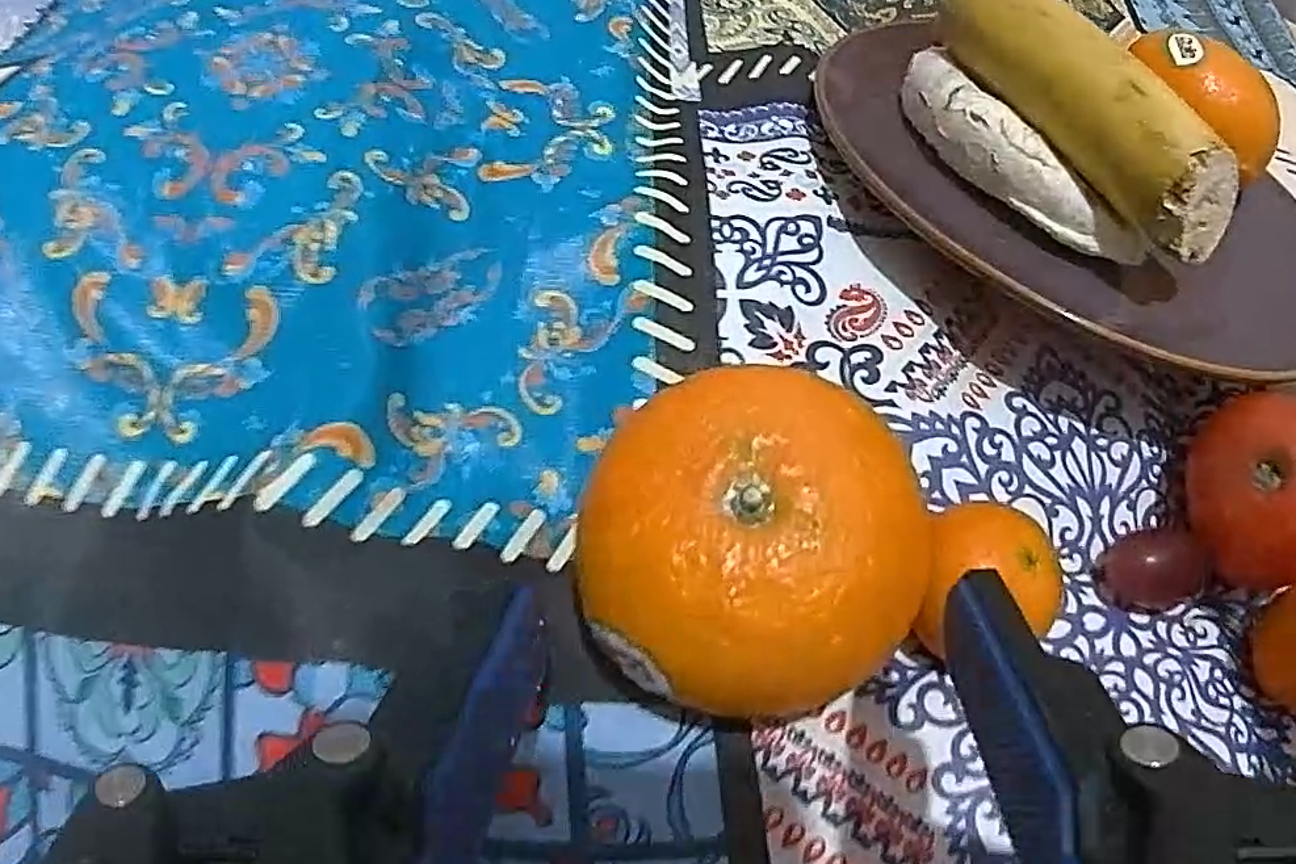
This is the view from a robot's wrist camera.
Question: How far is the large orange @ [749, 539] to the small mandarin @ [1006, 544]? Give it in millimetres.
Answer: About 56 millimetres

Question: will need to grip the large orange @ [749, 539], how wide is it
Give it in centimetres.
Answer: About 5.8 centimetres

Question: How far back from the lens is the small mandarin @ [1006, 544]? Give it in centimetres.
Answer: About 14.6 centimetres

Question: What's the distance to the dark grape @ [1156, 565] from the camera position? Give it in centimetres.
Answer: About 16.4 centimetres

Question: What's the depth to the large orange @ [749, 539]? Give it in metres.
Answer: About 0.120 metres

